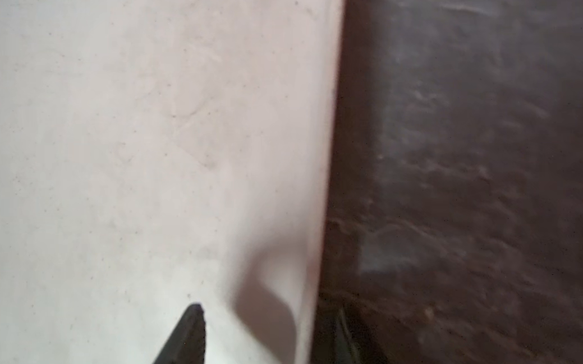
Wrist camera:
the surface at (97, 137) observed depth:
117 millimetres
sensor-to-surface at (378, 34) distance:
93 millimetres
deeper object, the surface at (454, 118) vs the surface at (210, 322):
The surface at (210, 322)
measured distance the surface at (378, 34) to the surface at (454, 118):
26 millimetres
the surface at (356, 153) depth:
98 millimetres
farther of the surface at (309, 49) and the surface at (137, 175):
The surface at (137, 175)
the surface at (356, 153) distance from the surface at (210, 322):
61 millimetres
